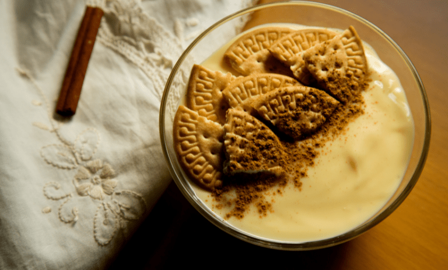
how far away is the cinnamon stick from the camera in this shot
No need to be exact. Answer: About 269mm.
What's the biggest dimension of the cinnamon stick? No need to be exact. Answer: About 73mm.
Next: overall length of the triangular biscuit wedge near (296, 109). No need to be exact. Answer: About 44mm.
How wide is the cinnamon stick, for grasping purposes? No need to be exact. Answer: About 11mm.
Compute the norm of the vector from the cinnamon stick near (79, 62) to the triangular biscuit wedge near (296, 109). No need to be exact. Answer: About 146mm.
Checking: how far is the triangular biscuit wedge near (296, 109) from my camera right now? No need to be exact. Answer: About 222mm.
